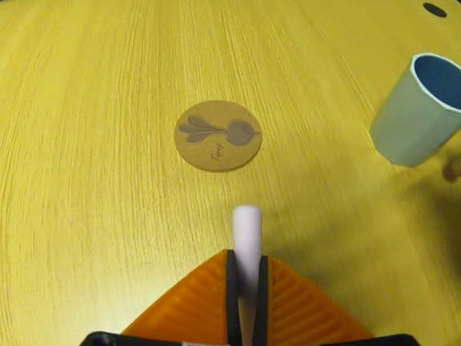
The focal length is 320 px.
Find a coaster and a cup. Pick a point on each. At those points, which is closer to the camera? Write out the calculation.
Coaster: at (218, 127), depth: about 25.0 cm
Cup: at (432, 105), depth: about 19.0 cm
Comparison: 19.0 < 25.0
Closer: cup
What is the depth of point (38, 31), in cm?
30.7
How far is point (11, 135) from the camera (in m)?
0.223
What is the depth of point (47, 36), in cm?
30.3
